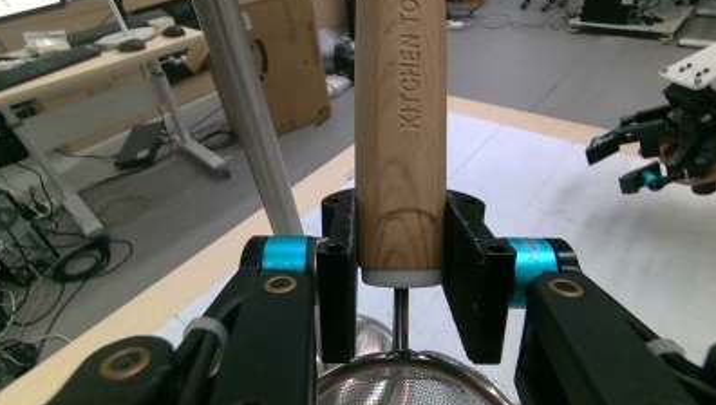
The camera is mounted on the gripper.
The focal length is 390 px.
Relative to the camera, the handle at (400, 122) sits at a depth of 8 cm.
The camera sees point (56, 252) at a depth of 152 cm.
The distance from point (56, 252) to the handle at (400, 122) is 186 cm.
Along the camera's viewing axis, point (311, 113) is 214 cm out.
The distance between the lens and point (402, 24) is 9 cm.
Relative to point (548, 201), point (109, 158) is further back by 154 cm.
